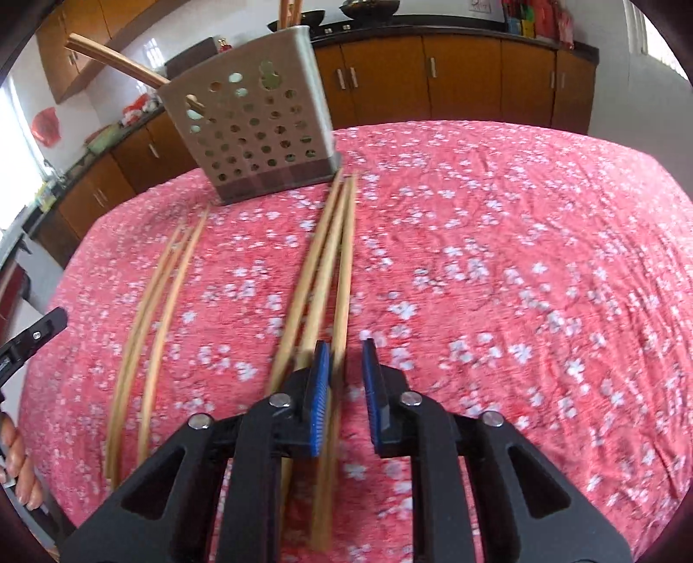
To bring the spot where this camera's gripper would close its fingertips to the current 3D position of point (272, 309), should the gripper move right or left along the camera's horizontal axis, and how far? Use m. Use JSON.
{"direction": "left", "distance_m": 0.046}

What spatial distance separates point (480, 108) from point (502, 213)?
1362 millimetres

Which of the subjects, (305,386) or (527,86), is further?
(527,86)

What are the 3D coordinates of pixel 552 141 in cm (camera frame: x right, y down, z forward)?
(26.6, -18.1, 23.2)

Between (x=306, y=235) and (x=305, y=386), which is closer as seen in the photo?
(x=305, y=386)

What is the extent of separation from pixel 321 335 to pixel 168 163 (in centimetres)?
169.4

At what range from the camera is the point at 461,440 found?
2.57 inches

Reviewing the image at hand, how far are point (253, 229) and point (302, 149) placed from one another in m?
0.080

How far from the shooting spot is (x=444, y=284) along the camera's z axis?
14.5 cm

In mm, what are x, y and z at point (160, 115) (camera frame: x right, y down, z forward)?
(-1019, -907, 983)

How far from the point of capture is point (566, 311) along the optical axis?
0.377 feet

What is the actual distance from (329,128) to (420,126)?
0.135 meters

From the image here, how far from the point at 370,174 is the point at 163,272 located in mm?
212

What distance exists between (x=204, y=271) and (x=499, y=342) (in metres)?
0.210

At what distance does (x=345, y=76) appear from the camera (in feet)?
3.186

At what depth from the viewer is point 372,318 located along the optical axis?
14.2cm

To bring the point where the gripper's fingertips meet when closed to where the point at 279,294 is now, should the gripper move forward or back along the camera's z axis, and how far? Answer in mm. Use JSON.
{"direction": "forward", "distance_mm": 34}

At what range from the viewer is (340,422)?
0.366 feet

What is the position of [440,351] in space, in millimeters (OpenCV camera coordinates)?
(46, 34, 123)

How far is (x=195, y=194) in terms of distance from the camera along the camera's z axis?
0.289 meters

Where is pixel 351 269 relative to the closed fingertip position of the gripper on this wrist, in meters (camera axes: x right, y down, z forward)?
(0.002, -0.044, 0.035)

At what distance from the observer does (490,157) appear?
21.9 centimetres

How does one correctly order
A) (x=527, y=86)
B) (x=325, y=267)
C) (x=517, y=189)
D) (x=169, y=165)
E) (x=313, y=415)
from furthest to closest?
(x=169, y=165) > (x=527, y=86) > (x=517, y=189) > (x=325, y=267) > (x=313, y=415)

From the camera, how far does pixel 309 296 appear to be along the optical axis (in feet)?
0.517

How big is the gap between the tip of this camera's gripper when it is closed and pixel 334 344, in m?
0.009

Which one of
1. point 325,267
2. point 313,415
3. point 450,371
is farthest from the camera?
point 325,267

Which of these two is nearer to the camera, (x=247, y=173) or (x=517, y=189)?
(x=517, y=189)
